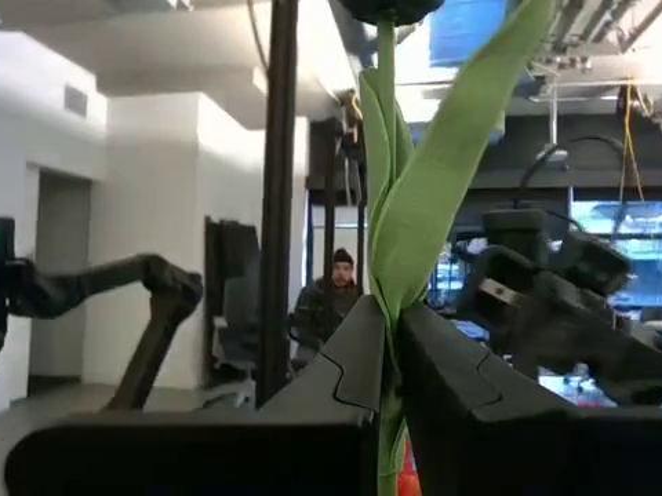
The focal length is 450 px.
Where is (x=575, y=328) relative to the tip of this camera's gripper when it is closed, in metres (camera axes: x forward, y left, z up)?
(0.203, -0.159, -0.040)

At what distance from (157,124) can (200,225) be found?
102.2 centimetres

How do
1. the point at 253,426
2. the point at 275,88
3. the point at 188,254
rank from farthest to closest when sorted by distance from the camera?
the point at 188,254 > the point at 275,88 > the point at 253,426

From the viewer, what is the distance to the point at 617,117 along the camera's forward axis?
161.32 inches

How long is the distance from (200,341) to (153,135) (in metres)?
1.868

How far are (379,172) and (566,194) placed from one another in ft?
15.157

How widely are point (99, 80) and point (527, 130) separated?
399.9 cm

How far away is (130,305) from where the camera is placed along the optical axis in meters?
4.024

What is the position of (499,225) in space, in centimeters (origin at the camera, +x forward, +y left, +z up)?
(40.6, -15.6, 2.1)

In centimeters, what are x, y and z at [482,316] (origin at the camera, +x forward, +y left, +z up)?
(33.7, -11.5, -5.2)

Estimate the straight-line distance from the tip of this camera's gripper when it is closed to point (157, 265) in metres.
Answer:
0.732

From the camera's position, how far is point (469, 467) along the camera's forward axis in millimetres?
60

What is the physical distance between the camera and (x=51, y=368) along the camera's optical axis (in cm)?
404.8

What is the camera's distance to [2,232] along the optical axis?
0.552 meters

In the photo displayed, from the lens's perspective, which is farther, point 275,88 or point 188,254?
point 188,254

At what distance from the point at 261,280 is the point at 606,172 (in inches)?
172.44

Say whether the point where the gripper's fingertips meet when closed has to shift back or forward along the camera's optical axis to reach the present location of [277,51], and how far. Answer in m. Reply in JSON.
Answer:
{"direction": "forward", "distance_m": 0.612}

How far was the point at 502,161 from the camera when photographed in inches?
168.05

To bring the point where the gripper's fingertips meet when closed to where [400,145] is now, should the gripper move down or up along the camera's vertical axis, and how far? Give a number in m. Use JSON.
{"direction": "up", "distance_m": 0.043}

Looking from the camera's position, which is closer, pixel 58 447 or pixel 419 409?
pixel 58 447

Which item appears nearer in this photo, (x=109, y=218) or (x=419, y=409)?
(x=419, y=409)

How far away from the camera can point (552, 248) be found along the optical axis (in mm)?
386

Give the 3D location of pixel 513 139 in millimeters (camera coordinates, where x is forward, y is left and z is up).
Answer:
(4258, -1780, 1054)

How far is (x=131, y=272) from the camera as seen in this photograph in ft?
2.392

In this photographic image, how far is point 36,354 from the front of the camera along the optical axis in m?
4.040

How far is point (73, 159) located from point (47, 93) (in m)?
0.548

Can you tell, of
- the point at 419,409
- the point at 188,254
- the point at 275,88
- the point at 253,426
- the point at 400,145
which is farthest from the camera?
the point at 188,254
